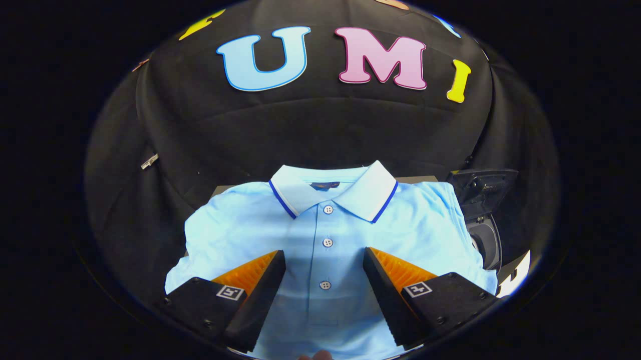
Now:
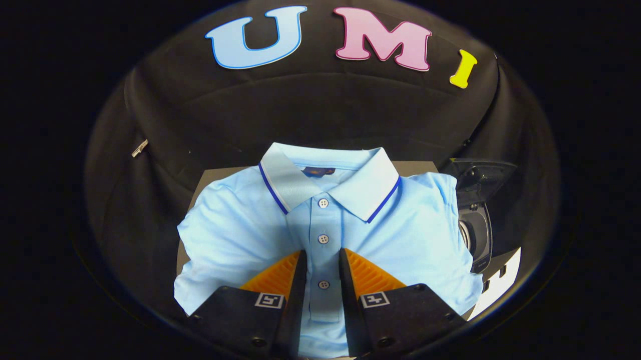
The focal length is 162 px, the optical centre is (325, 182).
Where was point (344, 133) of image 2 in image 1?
[349, 158]
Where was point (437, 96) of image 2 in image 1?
[437, 115]
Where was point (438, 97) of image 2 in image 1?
[438, 116]
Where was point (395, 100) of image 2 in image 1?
[397, 122]
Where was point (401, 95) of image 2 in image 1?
[402, 117]
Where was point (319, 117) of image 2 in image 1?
[325, 142]
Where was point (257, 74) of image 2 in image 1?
[266, 97]
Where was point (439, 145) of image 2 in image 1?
[442, 164]
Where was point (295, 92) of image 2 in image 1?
[302, 117]
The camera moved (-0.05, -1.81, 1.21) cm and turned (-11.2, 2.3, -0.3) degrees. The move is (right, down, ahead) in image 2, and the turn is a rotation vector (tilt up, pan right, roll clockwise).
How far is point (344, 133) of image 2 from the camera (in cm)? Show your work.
In image 1: (349, 158)
Lens distortion: too large to triangulate
Depth by eye ≈ 64.7 cm
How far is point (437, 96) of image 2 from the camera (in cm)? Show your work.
In image 1: (437, 115)
Lens distortion: too large to triangulate
Depth by eye ≈ 45.0 cm
